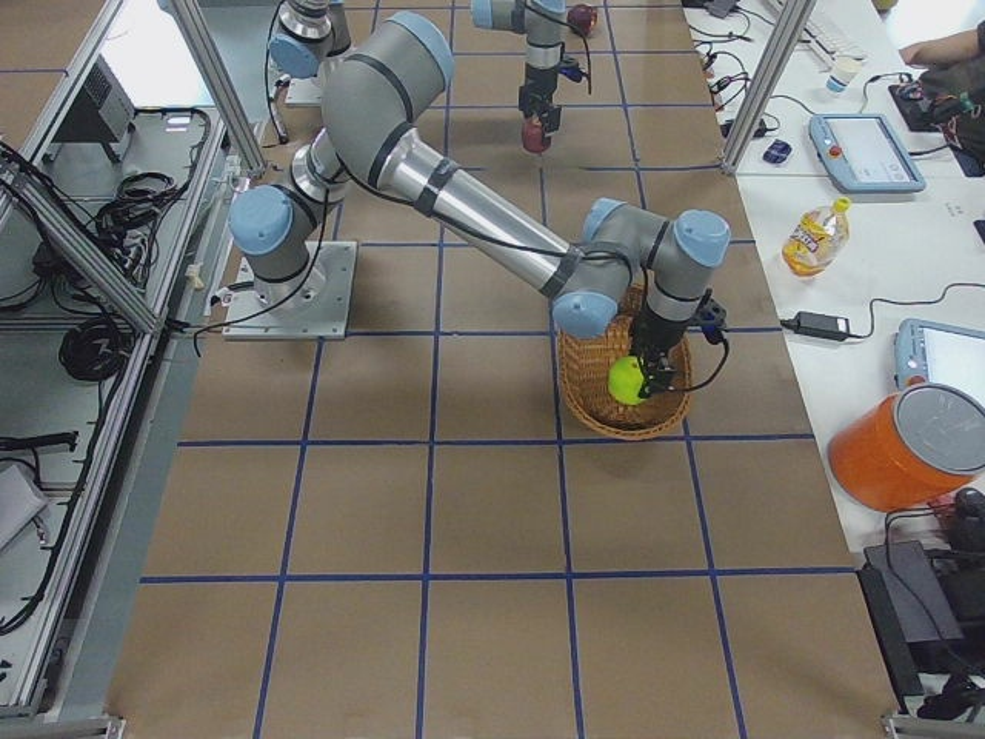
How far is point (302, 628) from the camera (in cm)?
90.9
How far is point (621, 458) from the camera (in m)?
1.05
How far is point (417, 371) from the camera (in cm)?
114.3
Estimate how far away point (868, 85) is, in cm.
170.3
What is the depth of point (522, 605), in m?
0.93
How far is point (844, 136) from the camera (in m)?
1.55
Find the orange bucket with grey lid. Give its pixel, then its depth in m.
(921, 444), 0.920 m
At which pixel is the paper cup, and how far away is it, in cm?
(844, 68), 163.0 cm
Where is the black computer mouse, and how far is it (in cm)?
(779, 151), 152.9 cm
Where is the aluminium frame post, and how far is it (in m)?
(788, 34), 1.106 m
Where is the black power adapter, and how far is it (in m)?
(818, 325), 1.256 m
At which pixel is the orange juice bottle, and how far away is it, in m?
(818, 240), 1.260 m
